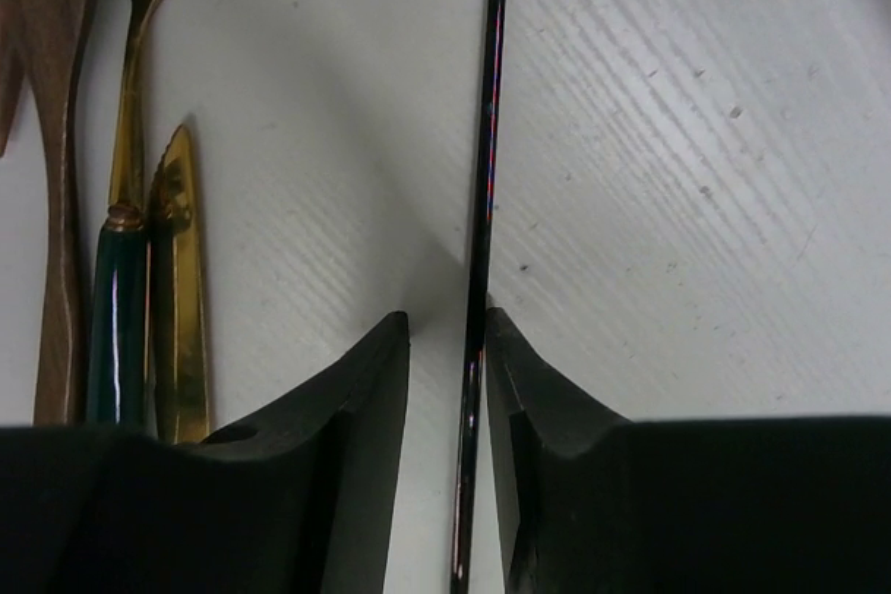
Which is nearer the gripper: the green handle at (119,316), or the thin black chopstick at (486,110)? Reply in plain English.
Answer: Comparing distances from the fingertips to the green handle at (119,316) and to the thin black chopstick at (486,110), the shorter one belongs to the thin black chopstick.
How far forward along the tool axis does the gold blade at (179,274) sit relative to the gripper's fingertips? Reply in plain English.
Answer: Depth-wise, along the approach, the gold blade at (179,274) lies in front of the fingers by 5 mm.
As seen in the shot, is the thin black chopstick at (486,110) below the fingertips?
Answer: No.
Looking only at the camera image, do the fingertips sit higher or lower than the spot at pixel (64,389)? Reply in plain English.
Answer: The fingertips are higher in the camera image.
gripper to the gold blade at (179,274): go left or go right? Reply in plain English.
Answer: From the hand's current position, the gold blade at (179,274) is to the left.
